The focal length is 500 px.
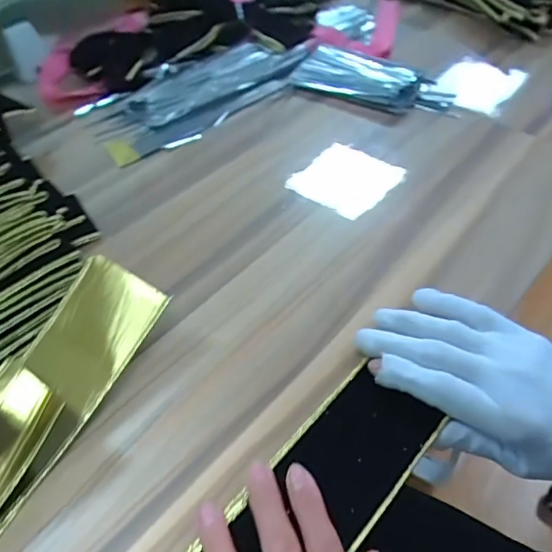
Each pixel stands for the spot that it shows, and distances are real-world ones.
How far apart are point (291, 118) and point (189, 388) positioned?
335mm

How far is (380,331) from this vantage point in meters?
0.324

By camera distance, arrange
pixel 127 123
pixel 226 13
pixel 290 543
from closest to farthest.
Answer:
pixel 290 543 < pixel 127 123 < pixel 226 13

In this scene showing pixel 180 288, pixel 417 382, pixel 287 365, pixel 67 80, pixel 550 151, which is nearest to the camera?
pixel 417 382

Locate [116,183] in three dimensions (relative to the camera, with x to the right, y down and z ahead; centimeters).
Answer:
(-16.5, -9.6, 51.1)

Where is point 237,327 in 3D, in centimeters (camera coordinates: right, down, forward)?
(-2.7, 3.6, 34.7)

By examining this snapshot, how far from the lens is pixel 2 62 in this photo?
628mm

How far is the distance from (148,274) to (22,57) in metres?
0.425

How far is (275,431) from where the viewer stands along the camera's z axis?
0.993ft

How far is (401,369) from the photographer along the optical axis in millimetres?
302

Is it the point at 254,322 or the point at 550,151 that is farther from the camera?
the point at 550,151

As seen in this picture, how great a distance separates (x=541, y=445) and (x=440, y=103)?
355mm

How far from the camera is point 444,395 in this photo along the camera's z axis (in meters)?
0.292

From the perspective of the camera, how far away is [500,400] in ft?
0.934

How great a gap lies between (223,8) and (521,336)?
625mm

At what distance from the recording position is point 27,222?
0.359m

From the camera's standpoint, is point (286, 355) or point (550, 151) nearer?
point (286, 355)

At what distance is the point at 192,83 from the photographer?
562 mm

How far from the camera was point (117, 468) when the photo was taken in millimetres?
293

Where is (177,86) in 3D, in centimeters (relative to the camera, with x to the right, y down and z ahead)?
(-11.1, -21.3, 55.7)

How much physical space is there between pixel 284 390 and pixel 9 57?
0.575 m

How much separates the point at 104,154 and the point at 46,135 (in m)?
0.092
